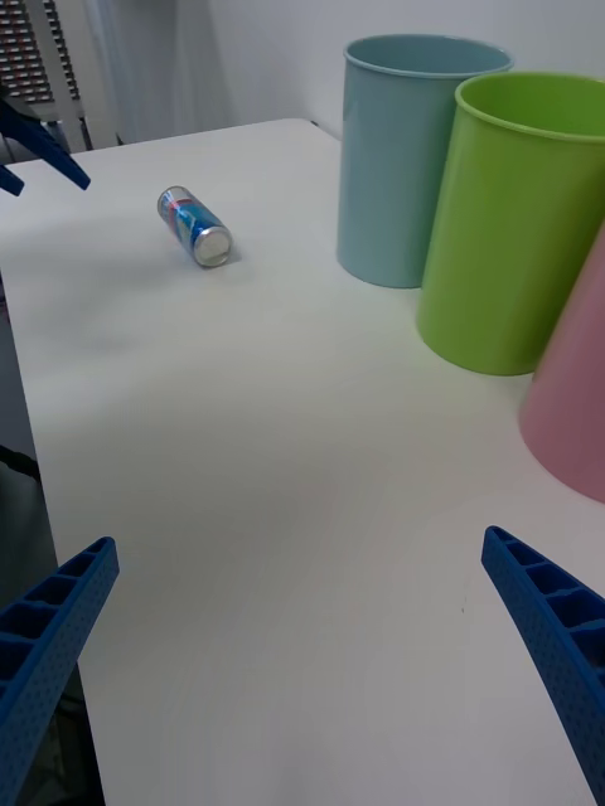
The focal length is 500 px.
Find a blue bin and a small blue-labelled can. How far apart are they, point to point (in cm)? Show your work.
Blue bin: at (411, 153), depth ≈ 46.0 cm
Small blue-labelled can: at (195, 227), depth ≈ 56.2 cm
Gap in the image plane ≈ 22.4 cm
Depth gap = 56.2 - 46.0 = 10.2 cm
Distance = √(gap in the image plane² + depth gap²) = √(22.4² + 10.2²) = 24.6 cm
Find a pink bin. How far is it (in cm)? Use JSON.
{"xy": [572, 391], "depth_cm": 35.8}
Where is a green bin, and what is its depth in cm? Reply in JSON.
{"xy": [516, 219], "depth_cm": 37.1}
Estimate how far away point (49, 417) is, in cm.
43.1
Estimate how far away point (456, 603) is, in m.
0.33
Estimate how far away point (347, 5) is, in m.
0.74
